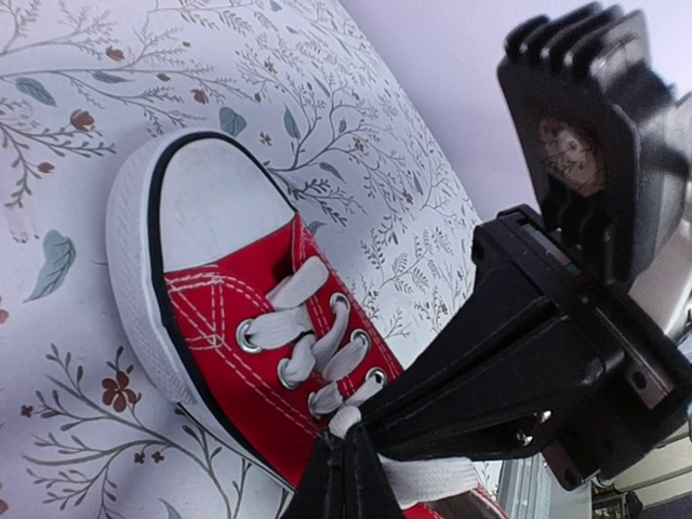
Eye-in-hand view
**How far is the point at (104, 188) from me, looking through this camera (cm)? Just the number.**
12.2

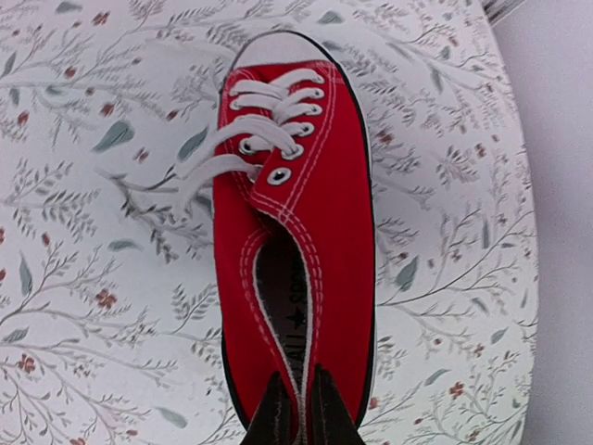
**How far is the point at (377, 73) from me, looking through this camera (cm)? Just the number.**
27.0

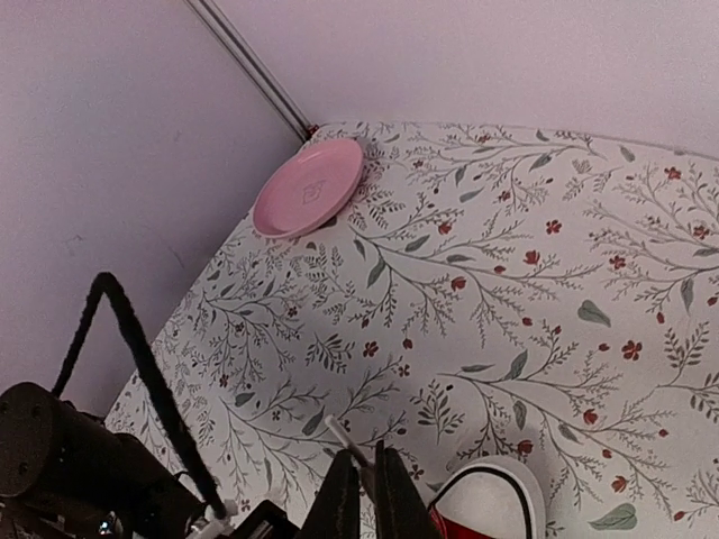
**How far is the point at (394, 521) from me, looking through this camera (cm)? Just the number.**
6.2

